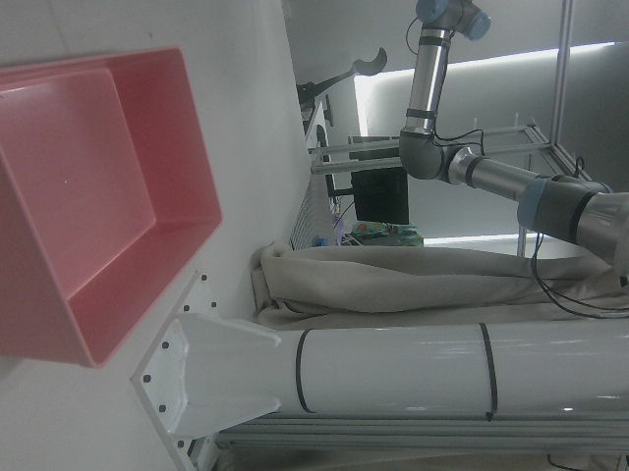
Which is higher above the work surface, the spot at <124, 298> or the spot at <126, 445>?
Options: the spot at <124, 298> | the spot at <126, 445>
the spot at <124, 298>
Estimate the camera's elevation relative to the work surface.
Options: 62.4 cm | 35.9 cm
35.9 cm
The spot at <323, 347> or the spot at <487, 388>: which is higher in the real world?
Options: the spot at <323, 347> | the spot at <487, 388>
the spot at <487, 388>
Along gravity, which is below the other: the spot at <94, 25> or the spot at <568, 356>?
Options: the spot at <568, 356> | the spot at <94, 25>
the spot at <94, 25>
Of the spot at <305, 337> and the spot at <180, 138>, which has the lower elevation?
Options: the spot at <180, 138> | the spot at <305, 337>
the spot at <180, 138>
